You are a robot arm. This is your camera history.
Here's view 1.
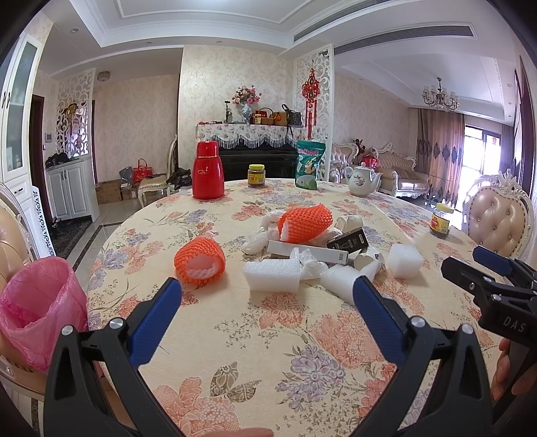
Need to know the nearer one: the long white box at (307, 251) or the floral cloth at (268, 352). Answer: floral cloth
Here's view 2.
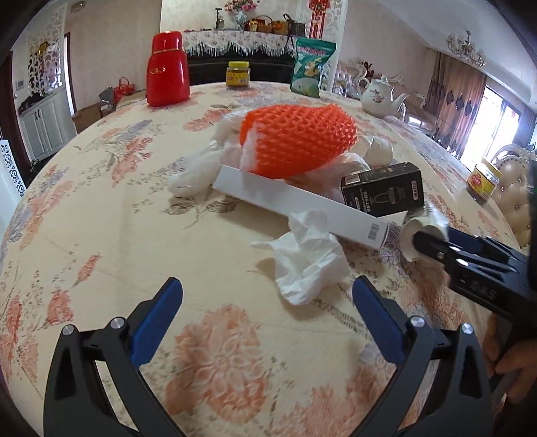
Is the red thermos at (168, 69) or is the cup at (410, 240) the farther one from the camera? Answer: red thermos
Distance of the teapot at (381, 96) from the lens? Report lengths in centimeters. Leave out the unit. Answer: 55.6
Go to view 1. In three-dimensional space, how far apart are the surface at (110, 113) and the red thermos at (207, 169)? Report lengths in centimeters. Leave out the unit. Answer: 390.8
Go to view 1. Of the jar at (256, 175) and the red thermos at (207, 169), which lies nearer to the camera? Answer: red thermos
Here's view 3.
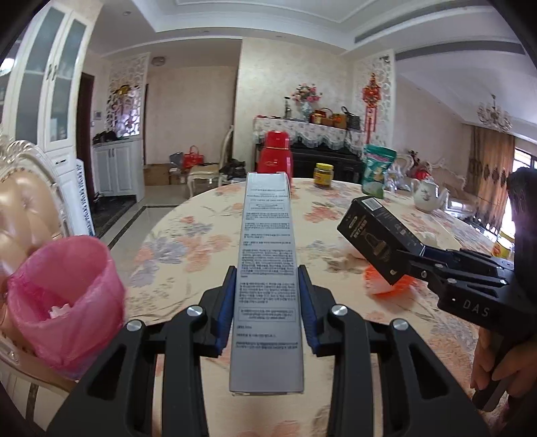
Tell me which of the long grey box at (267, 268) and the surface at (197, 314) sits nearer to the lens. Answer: surface at (197, 314)
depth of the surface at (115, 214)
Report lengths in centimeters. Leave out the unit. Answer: 220.6
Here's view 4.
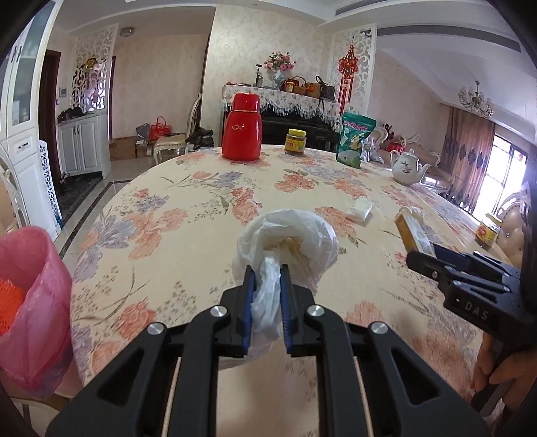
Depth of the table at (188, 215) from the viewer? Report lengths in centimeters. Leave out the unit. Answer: 34.1
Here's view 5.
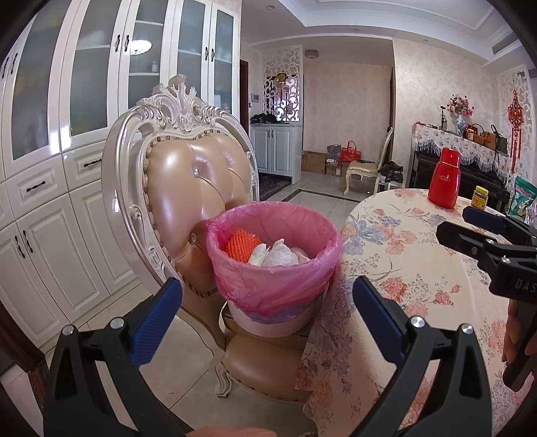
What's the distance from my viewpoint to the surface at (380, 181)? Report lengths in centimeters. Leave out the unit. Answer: 232.6
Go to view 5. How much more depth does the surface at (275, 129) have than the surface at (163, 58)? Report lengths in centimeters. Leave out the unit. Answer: 217.9
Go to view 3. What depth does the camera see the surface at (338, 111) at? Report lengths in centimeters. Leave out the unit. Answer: 270.8
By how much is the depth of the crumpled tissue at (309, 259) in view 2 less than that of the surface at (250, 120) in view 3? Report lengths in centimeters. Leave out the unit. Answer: 243.4
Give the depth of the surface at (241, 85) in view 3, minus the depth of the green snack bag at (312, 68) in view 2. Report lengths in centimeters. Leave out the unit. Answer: 179.3
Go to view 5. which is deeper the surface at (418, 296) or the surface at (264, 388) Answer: surface at (264, 388)
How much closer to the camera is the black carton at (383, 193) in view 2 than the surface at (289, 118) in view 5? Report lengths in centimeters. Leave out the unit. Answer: 302.9
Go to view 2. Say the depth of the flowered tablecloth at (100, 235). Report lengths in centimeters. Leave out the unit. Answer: 16.0
